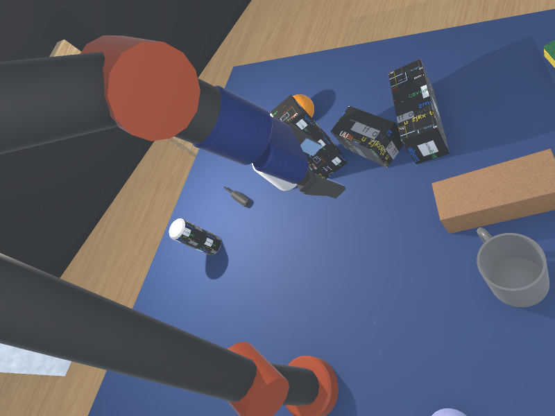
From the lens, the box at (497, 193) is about 59 cm away.
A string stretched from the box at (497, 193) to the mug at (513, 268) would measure 12 cm.
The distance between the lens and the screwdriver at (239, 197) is 99 cm.
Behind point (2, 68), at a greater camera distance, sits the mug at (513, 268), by 34 cm.
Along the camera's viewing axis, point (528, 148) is 66 cm out.
